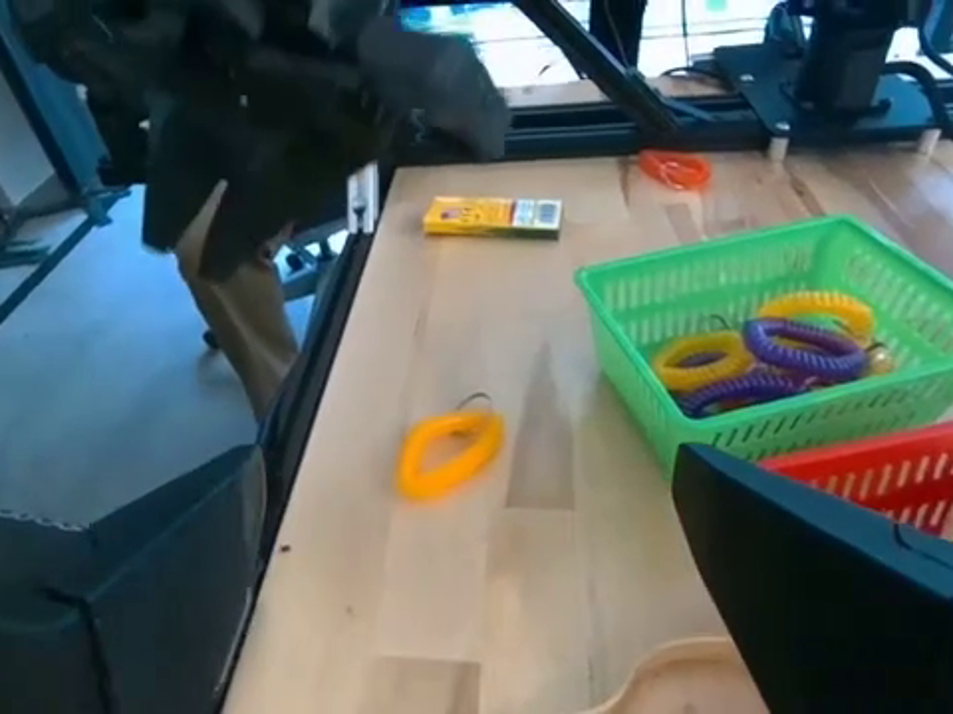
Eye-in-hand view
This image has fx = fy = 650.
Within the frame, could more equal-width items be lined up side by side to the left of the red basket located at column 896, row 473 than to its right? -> yes
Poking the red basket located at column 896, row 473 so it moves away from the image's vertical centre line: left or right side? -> left
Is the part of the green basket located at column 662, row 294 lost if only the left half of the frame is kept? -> yes
